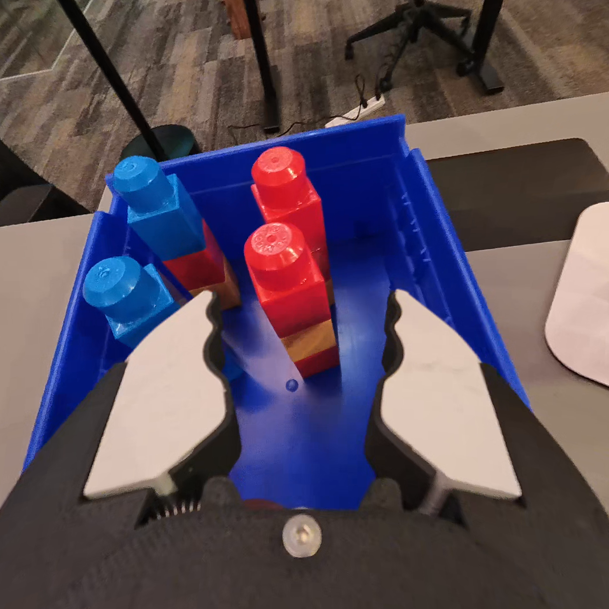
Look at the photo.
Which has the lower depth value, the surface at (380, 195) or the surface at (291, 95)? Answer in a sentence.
The surface at (380, 195) is in front.
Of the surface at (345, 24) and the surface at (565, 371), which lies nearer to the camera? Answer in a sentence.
It looks like the surface at (565, 371) is nearer.
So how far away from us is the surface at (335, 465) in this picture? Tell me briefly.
Close to 208 mm.
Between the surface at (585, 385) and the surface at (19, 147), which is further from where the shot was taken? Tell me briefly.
The surface at (19, 147), by depth.
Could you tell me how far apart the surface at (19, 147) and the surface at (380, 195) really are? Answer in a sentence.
My estimate is 2481 mm.
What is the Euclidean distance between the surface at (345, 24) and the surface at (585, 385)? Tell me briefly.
Around 2519 mm.
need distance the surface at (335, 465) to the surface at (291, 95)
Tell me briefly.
Straight line: 1940 mm.
